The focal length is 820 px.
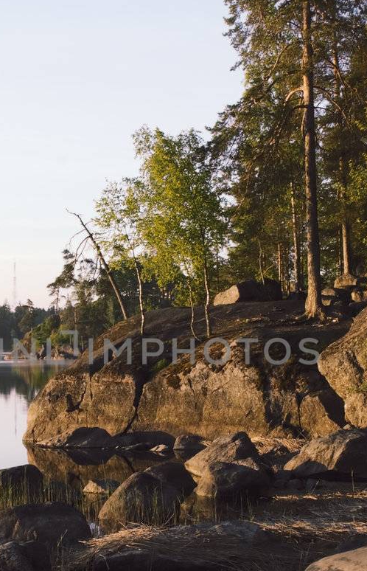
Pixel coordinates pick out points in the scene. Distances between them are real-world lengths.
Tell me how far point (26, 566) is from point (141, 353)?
72.8 feet

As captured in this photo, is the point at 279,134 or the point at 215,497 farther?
the point at 279,134

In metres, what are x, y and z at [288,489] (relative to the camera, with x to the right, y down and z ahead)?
(1.91, 3.71, 14.67)

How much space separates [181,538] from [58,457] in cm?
1373

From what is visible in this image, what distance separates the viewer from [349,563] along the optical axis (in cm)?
771

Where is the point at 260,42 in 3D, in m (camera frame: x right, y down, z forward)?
(2.39, -7.57, 26.41)

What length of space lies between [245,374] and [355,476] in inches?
295

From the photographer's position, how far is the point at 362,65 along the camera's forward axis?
26.7 metres

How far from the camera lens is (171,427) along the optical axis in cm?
2450

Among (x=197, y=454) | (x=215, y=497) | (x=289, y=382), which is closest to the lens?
(x=215, y=497)

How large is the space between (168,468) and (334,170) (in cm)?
2262

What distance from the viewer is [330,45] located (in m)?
27.9

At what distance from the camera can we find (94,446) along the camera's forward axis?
962 inches

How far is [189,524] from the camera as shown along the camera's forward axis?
1128cm

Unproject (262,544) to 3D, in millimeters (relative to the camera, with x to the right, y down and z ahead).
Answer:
(989, 3222, 10009)

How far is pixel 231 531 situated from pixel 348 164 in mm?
22195

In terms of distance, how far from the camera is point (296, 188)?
119 feet

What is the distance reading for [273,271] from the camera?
5726cm

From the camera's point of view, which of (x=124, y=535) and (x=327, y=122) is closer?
(x=124, y=535)

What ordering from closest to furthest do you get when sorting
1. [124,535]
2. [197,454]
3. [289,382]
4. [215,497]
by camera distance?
1. [124,535]
2. [215,497]
3. [197,454]
4. [289,382]

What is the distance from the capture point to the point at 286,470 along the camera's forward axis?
51.8 ft

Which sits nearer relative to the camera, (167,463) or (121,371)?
(167,463)

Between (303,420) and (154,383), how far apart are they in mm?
6377
